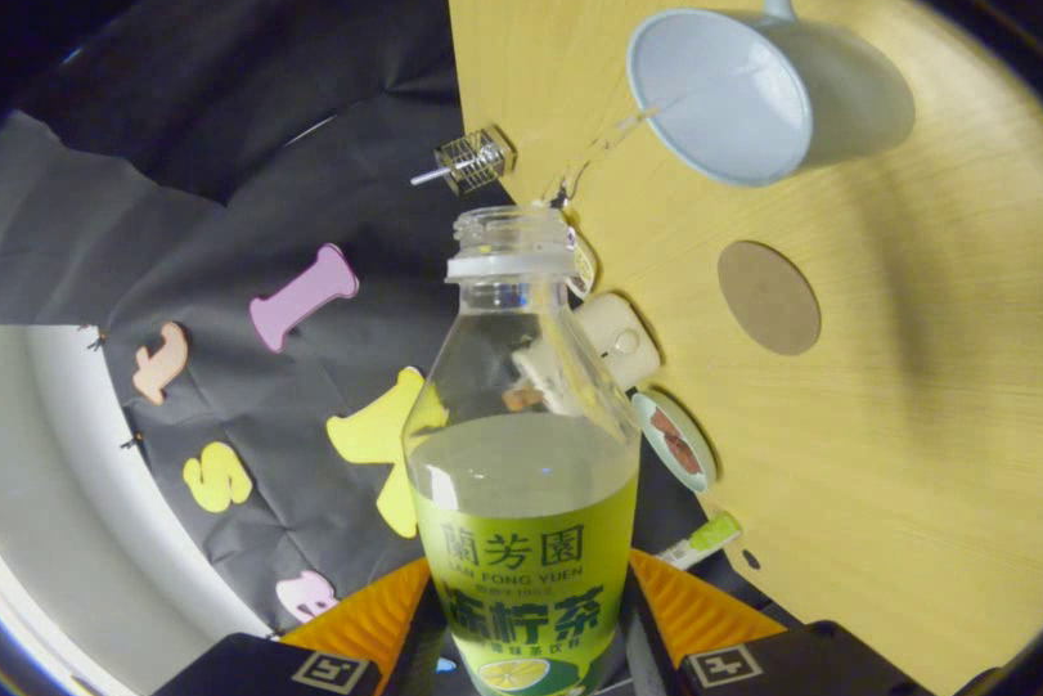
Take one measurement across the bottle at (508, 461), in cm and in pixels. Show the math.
Physical span ≈ 5.4 cm
Edge pixels: (410, 481), (639, 436)
Apparent span = √((639 - 410)² + (481 - 436)²) = 233 px
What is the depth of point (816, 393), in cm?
29.2
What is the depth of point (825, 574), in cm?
43.7
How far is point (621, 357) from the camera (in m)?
0.568
